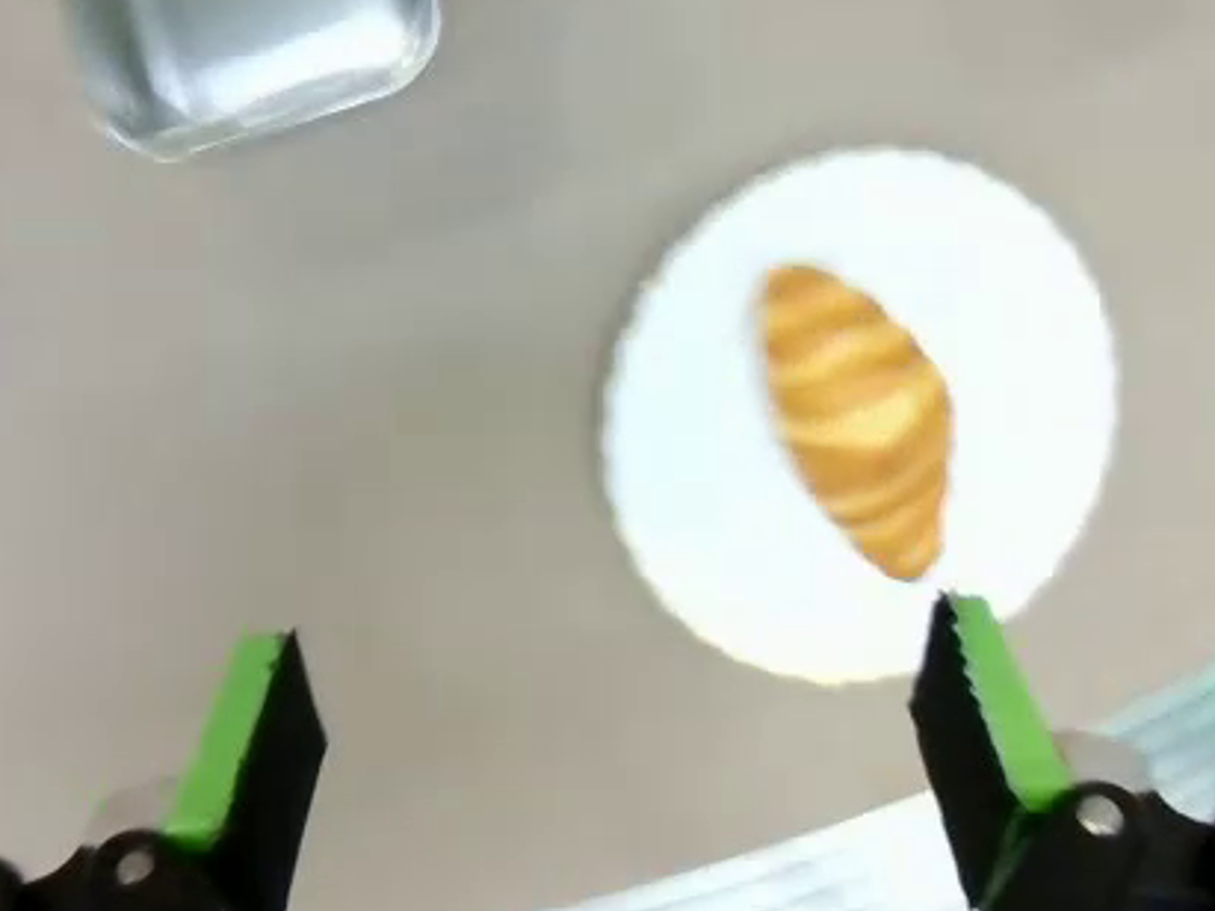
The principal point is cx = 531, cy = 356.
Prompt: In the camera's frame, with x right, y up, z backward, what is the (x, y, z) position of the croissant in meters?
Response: (0.125, -0.019, -0.391)

